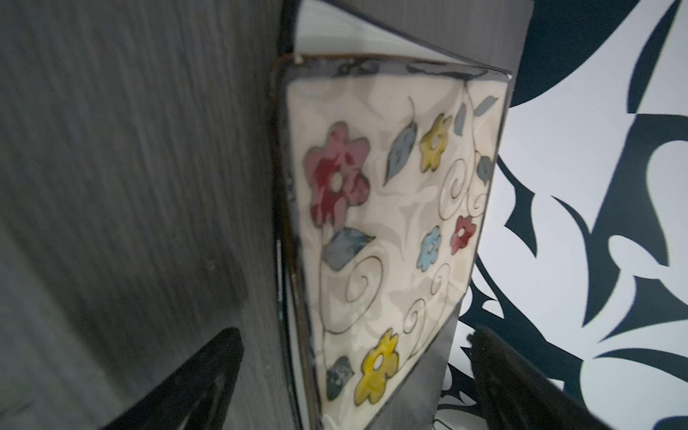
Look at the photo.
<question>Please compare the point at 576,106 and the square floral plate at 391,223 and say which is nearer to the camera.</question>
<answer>The square floral plate at 391,223</answer>
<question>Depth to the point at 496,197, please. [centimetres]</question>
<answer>38.4cm</answer>
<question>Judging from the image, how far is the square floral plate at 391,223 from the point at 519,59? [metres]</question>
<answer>0.291m</answer>
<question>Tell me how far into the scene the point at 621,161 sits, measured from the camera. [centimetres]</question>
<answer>28.2cm</answer>
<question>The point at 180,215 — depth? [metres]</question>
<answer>0.082m</answer>
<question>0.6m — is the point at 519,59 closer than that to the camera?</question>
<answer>Yes</answer>
